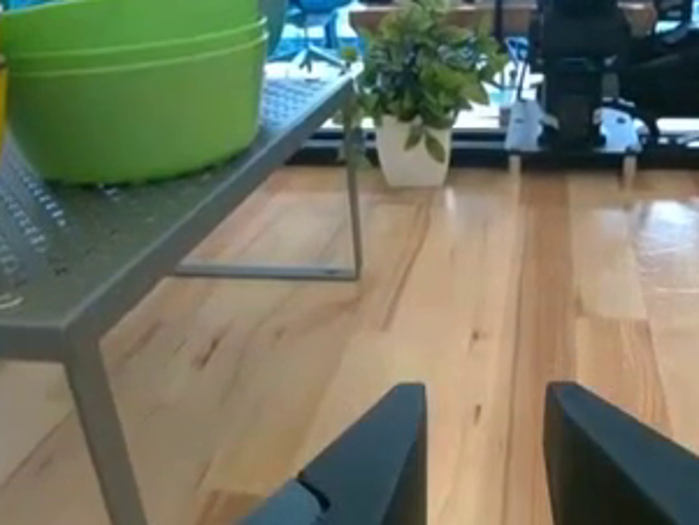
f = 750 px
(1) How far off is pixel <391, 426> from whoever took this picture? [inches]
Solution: about 3.5 inches
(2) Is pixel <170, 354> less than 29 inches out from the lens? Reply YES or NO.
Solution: YES
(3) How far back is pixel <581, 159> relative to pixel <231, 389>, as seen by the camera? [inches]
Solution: about 11.2 inches
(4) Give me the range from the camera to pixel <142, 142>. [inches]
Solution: about 11.4 inches
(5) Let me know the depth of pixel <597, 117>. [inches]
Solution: about 27.1 inches
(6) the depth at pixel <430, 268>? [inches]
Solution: about 20.9 inches
